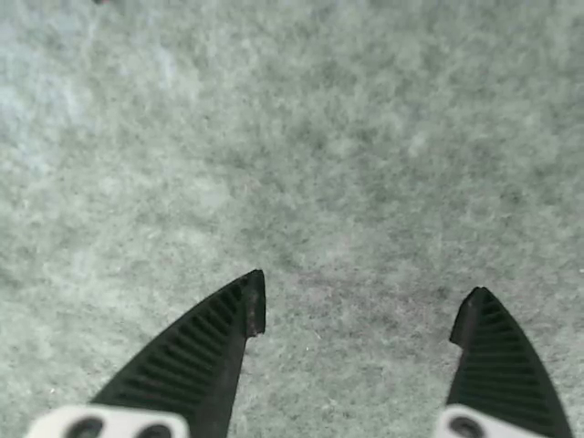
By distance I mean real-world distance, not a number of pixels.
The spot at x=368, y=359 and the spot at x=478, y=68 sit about 9.7 cm from each other.
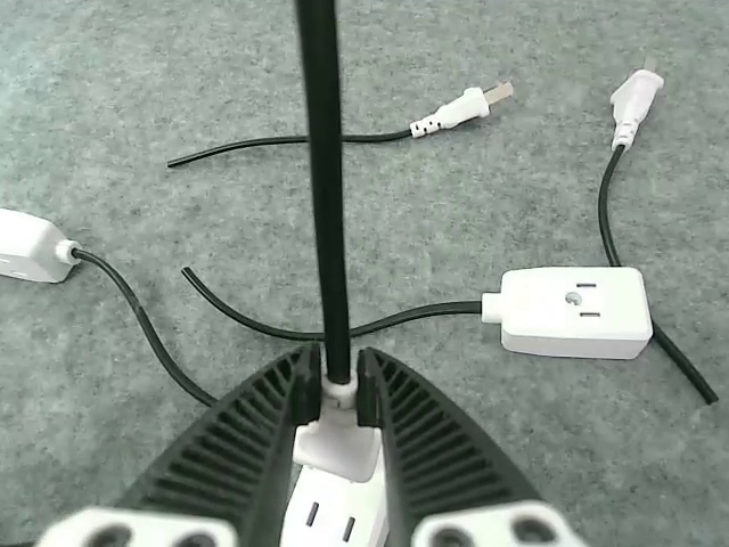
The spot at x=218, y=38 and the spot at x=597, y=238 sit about 25.9 cm from each other.
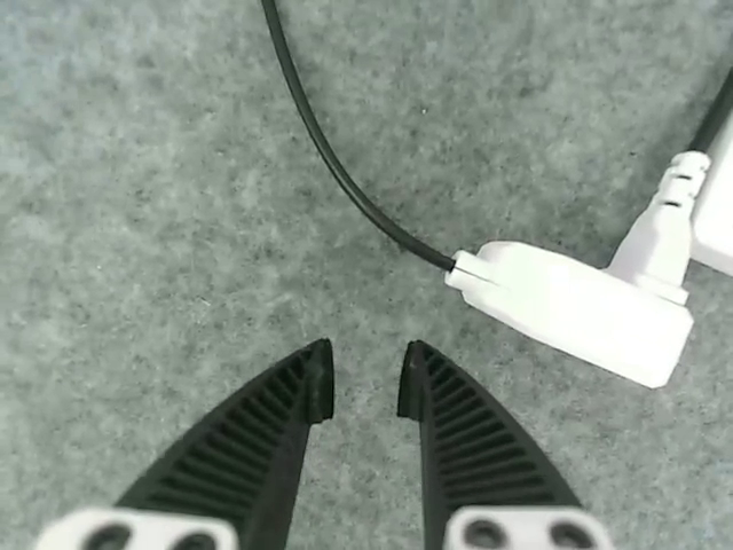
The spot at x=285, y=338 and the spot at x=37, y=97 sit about 9.6 cm from each other.
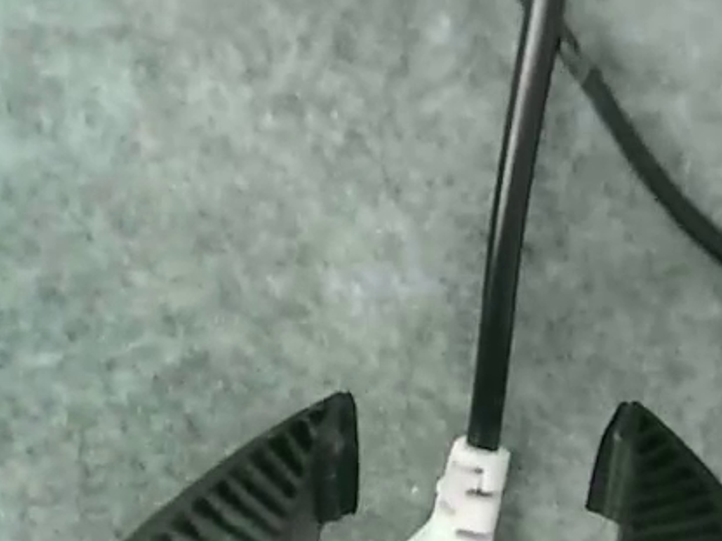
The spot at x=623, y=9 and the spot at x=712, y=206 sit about 3.3 cm from each other.
